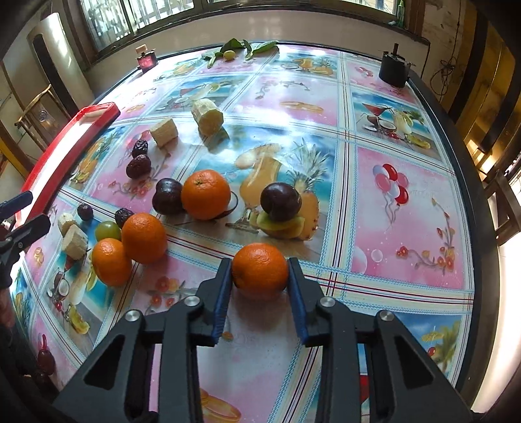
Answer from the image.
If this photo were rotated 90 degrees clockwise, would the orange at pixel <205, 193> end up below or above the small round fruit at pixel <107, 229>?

below

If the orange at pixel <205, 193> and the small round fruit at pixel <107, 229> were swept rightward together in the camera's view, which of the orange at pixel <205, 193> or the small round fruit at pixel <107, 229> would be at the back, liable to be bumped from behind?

the small round fruit

